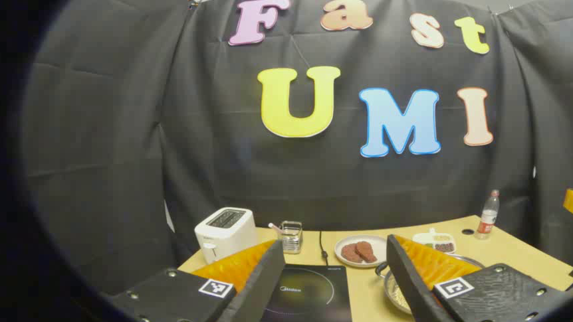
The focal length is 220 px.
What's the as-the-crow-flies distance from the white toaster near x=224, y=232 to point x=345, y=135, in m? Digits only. 0.642
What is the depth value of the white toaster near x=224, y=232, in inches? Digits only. 23.5
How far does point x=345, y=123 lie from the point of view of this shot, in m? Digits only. 0.866
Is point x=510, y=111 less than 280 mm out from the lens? nope
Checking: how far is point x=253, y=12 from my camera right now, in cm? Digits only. 87.7
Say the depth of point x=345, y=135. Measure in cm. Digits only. 87.4
